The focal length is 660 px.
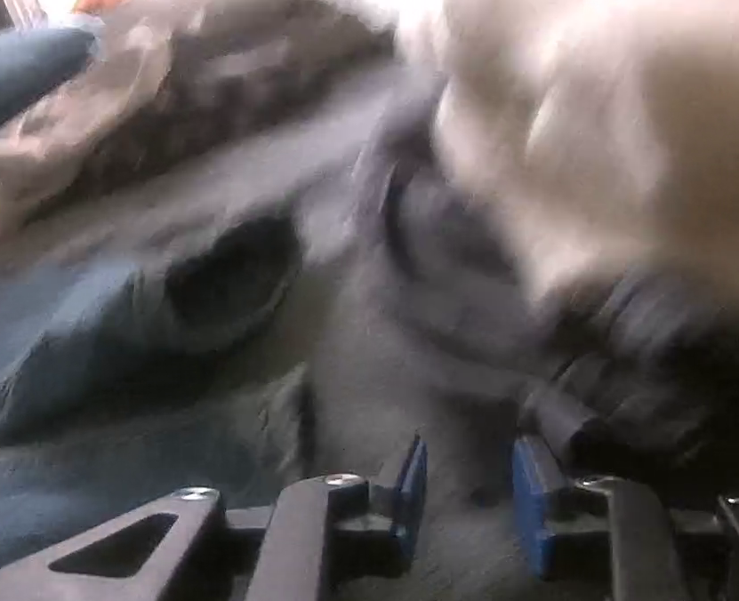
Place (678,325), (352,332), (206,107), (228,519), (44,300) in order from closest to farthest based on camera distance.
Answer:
(228,519) < (678,325) < (352,332) < (44,300) < (206,107)

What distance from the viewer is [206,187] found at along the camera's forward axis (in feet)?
1.456

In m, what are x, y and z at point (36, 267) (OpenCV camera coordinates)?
(-0.232, -0.023, 0.421)

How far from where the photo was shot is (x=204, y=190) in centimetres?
44.0

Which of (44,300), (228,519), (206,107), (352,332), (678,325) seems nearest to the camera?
(228,519)

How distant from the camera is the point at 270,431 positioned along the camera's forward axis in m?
0.212

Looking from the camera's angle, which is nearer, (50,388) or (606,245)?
(606,245)

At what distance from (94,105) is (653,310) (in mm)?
535

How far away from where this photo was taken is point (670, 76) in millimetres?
117

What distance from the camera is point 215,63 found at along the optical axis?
57.5 cm

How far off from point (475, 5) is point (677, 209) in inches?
4.68

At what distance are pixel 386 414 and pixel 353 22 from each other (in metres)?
0.538

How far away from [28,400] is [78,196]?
318 millimetres

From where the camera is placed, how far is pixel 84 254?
0.410 m

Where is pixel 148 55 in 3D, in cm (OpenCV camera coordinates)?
(-20.7, -22.0, 55.7)

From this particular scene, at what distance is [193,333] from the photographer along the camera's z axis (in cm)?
23.5

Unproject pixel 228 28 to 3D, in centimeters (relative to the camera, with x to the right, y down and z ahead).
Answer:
(-14.6, -26.7, 61.5)

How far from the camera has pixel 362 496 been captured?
96 mm

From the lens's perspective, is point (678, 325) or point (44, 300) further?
point (44, 300)

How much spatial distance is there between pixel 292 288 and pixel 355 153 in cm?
15.3

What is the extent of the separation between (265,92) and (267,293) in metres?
0.326

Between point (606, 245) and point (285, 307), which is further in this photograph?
point (285, 307)

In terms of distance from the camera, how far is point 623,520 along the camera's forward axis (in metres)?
0.079
